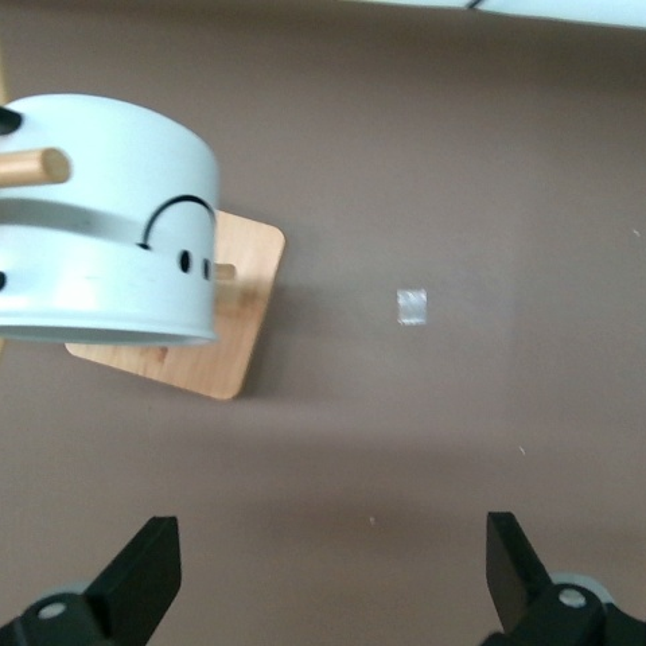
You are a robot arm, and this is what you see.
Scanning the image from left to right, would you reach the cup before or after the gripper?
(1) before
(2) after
(1)

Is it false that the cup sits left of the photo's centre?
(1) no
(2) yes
(1)

